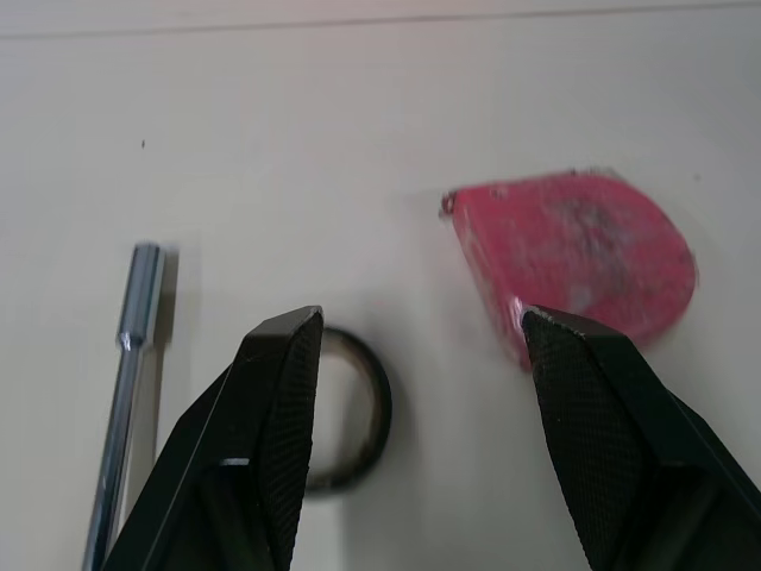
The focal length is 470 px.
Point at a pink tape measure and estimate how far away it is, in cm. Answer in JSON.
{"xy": [584, 261], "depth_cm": 12.9}
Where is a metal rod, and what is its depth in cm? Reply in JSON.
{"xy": [125, 381], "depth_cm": 11.9}
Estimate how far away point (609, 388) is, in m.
0.067
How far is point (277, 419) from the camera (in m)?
0.069
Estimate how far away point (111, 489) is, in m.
0.105
